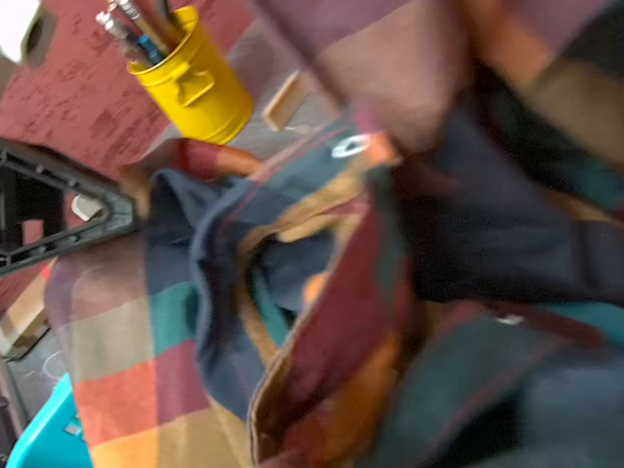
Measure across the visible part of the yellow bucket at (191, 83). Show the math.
True size ≈ 8.7 cm
Edge pixels: (161, 109), (224, 57)
Apparent size = √((224 − 161)² + (109 − 57)²) = 82 px
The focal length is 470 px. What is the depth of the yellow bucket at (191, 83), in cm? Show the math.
Depth = focal length × true size / apparent size = 470 × 8.7 / 82 = 49.9 cm
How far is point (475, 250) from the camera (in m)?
0.198
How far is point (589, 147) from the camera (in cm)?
20.5
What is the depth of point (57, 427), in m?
0.316
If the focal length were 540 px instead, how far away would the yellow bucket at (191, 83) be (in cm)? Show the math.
Depth = focal length × true size / apparent size = 540 × 8.7 / 82 = 57.3 cm
